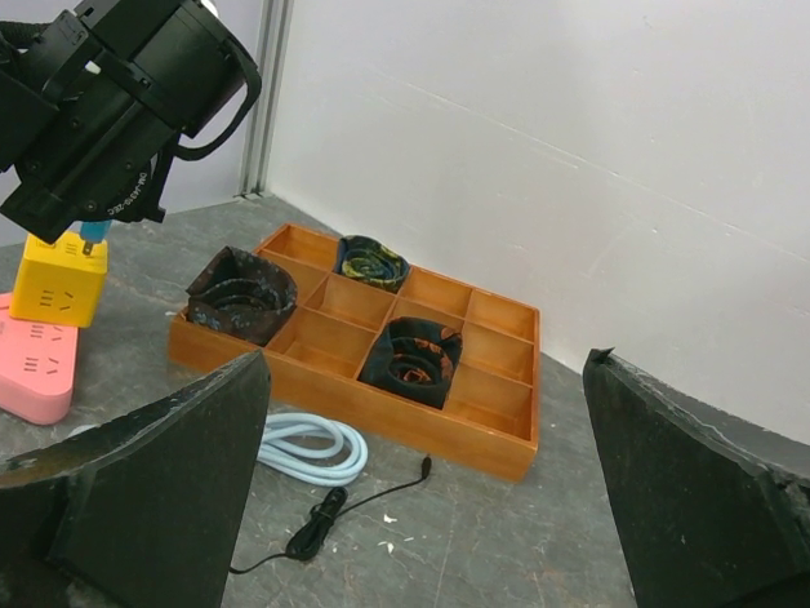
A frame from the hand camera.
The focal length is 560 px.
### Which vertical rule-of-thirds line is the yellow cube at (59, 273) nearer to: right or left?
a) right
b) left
b) left

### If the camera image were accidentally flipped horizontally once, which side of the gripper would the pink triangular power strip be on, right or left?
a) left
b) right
b) right

